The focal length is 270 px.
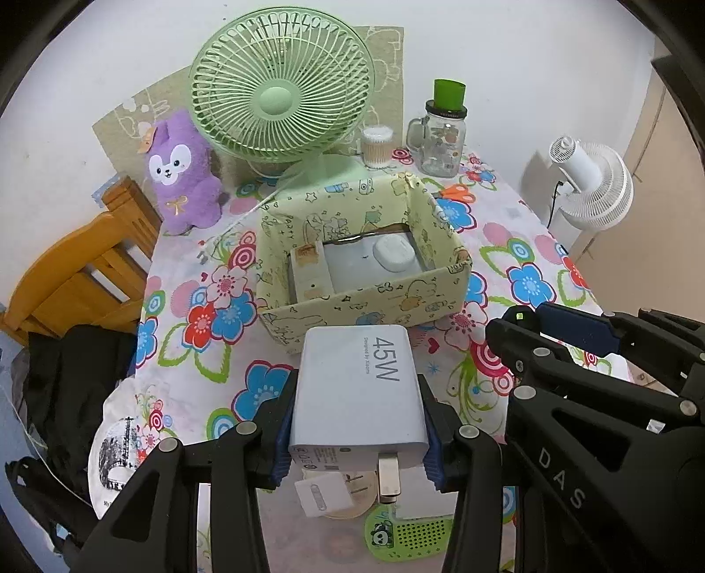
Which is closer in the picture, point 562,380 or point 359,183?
point 562,380

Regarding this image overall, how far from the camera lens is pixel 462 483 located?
0.060 m

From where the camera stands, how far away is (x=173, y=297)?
358 millimetres

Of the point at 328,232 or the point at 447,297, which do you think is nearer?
the point at 447,297

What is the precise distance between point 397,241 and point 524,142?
622 mm

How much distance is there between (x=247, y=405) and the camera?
274 mm

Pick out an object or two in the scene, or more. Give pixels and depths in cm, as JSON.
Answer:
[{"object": "worktop", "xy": [520, 247], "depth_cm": 35.9}]

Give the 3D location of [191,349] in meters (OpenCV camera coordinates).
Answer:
(-0.220, 0.056, 0.313)

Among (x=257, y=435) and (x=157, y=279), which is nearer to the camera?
(x=257, y=435)

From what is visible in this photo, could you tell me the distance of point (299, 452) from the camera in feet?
0.256

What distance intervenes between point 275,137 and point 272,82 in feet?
0.241

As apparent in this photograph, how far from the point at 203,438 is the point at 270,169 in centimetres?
48.8

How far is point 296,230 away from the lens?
0.328 metres

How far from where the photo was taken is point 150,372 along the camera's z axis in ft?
0.976

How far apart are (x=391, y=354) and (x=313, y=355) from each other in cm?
3.0

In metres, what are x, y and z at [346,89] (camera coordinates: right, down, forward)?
(-0.009, -0.230, 0.217)

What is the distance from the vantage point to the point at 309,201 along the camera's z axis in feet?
0.975

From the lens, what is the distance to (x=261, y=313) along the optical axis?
8.52 inches
